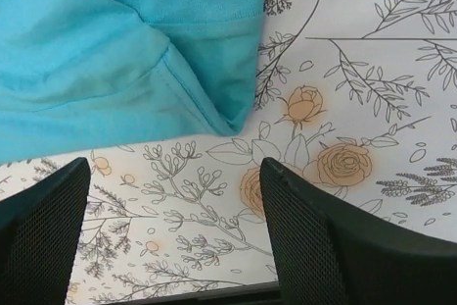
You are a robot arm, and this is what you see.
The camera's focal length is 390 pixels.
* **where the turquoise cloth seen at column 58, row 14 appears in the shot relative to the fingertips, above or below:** Above
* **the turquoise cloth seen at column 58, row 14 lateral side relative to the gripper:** Left
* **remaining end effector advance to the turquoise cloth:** 3.3 in
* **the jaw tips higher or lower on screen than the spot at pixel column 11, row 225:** Higher
